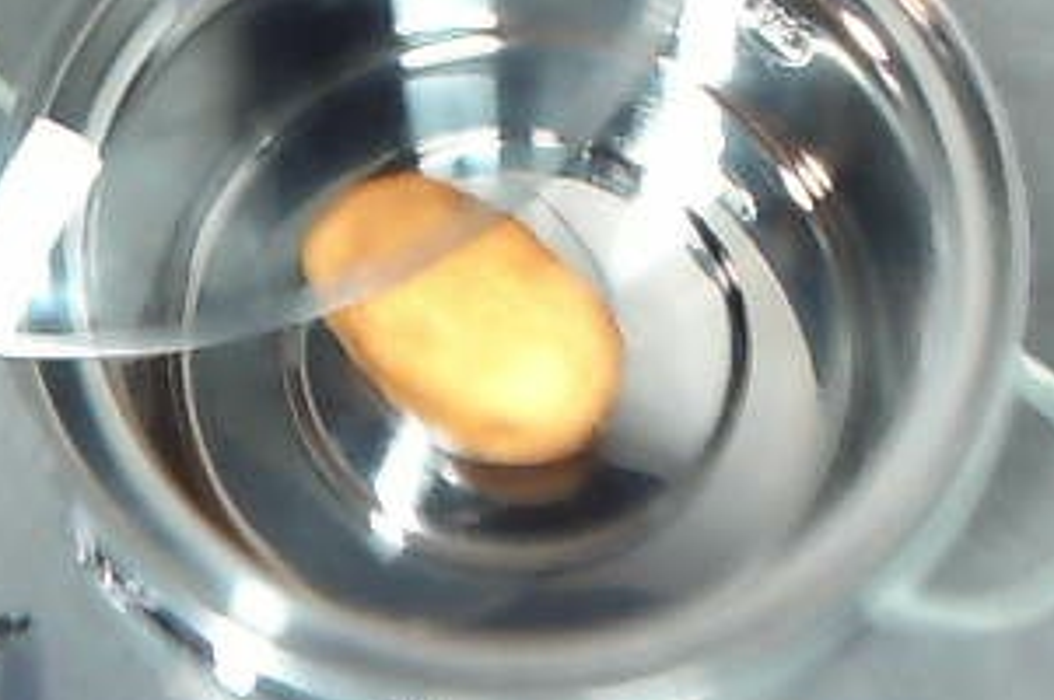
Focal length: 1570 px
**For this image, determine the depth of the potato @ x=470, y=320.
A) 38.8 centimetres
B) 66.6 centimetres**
A

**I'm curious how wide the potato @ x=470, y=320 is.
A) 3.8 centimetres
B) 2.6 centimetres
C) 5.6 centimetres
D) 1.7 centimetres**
C

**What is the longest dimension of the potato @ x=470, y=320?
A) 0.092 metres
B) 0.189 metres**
A

